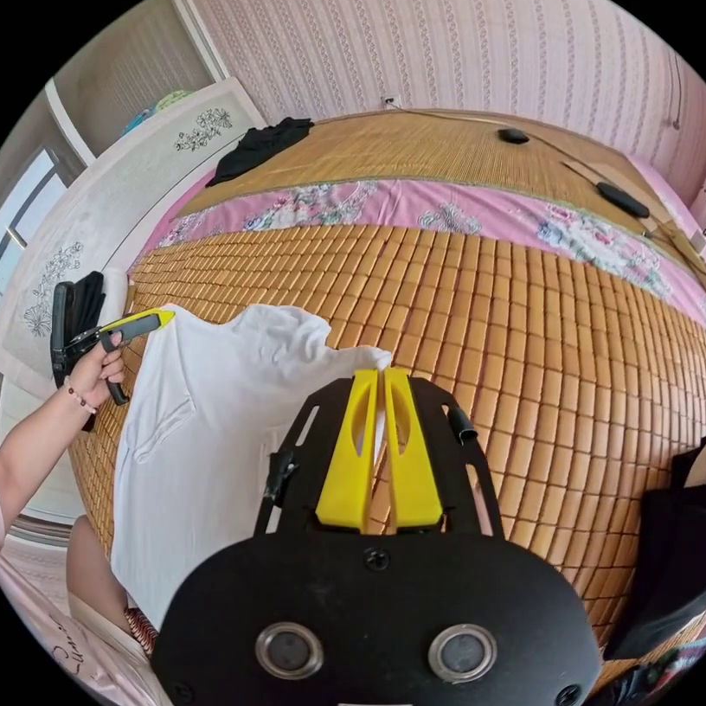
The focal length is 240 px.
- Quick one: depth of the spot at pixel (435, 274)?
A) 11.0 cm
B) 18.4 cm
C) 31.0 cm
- C
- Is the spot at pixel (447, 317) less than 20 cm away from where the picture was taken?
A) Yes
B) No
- B
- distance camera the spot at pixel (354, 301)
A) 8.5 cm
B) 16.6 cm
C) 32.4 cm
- C
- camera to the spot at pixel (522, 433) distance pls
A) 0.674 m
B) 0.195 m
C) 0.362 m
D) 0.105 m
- B
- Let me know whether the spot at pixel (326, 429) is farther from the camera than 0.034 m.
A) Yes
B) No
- A
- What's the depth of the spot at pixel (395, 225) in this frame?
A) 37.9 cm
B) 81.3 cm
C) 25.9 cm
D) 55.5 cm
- A
